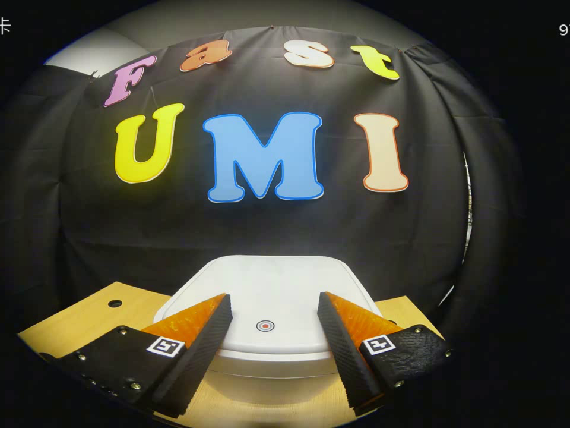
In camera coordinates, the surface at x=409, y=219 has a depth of 513 millimeters.
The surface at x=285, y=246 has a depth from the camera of 520 millimeters.
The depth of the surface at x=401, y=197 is 506 millimeters.
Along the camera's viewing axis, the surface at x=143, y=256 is 502 millimeters out.
